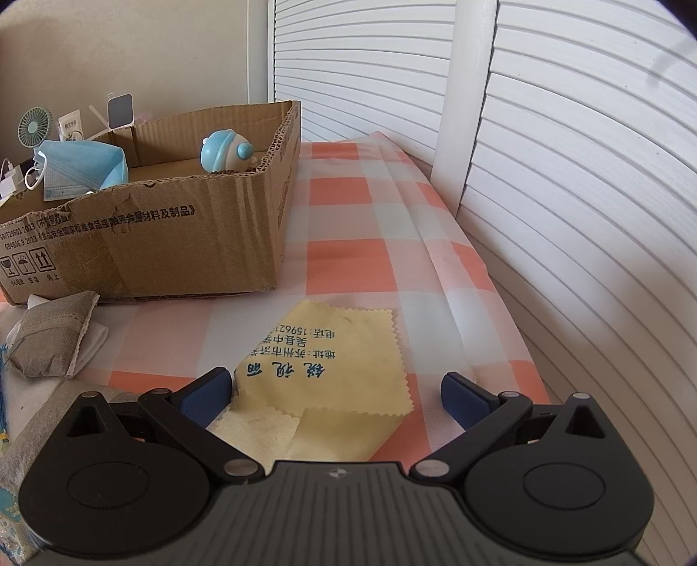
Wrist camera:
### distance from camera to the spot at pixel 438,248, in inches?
Its depth is about 9.2 inches.

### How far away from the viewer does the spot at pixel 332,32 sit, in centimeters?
Looks like 46.5 centimeters.

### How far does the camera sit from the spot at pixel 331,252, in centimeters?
About 22.6 centimeters.

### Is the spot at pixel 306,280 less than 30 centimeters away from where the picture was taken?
Yes.

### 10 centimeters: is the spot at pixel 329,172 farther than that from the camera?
Yes.

